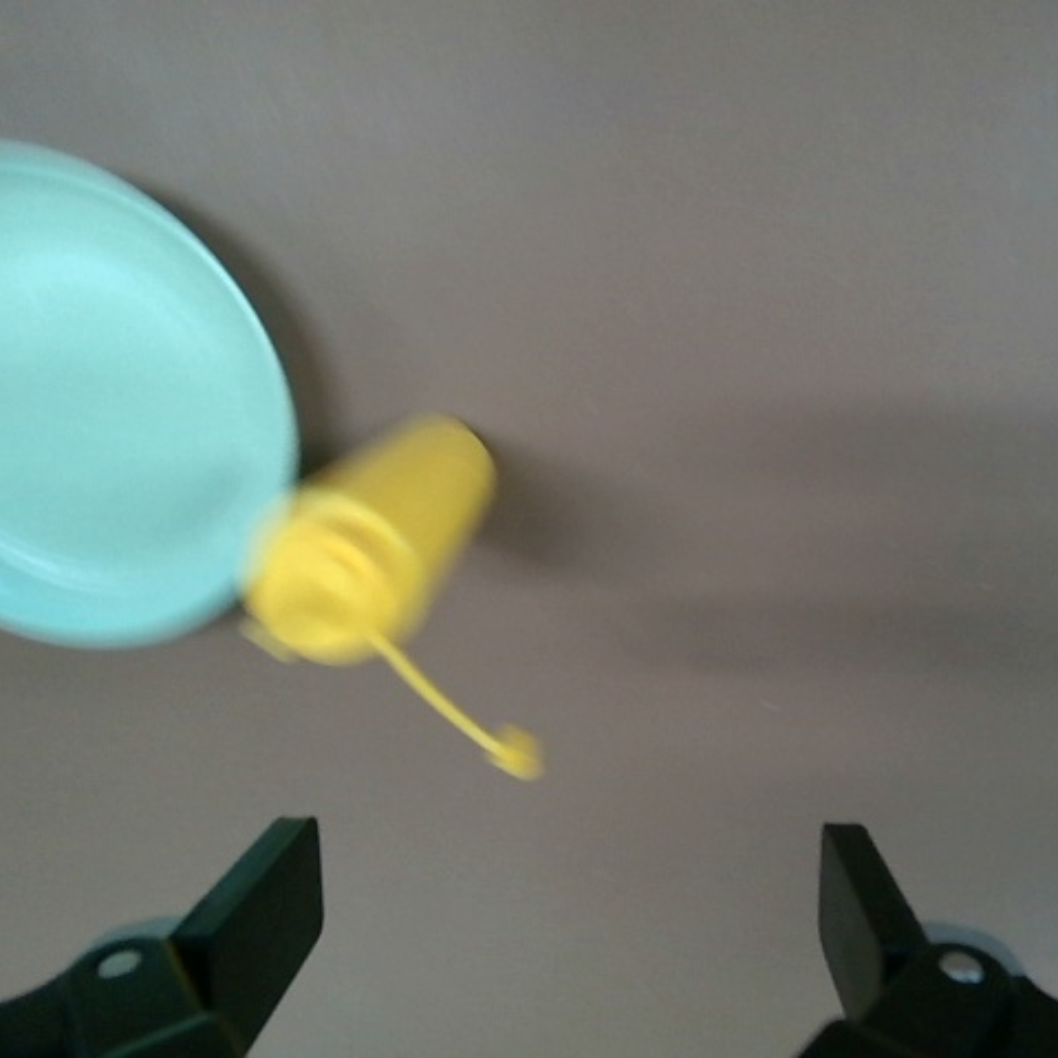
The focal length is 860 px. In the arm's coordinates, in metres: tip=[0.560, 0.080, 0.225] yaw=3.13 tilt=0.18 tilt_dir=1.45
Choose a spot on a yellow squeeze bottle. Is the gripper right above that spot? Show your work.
Yellow squeeze bottle: at (362, 545)
Going straight down, the gripper lands at: (615, 519)
Offset right in the image ≈ -0.065 m
Offset up in the image ≈ 0.033 m (measured parallel to the ground, though from here the point appears below the landing spot)
Image right, in the arm's axes = (cos(yaw), sin(yaw)) = (cos(3.13), sin(3.13)) = (-1.000, 0.012)
Image up, in the arm's axes = (-sin(yaw), cos(yaw)) = (-0.012, -1.000)
Move = offset right × image right + offset up × image up = -0.065 × (-1.000, 0.012) + 0.033 × (-0.012, -1.000) = (0.065, -0.034) m
Goal = tip + move = (0.560, 0.080) + (0.065, -0.034) = (0.625, 0.046) m
Length of the move = √(0.065² + (-0.034)²) = 0.073 m
Lined up (within 0.02 m)? 0.073 ≥ 0.02, so no
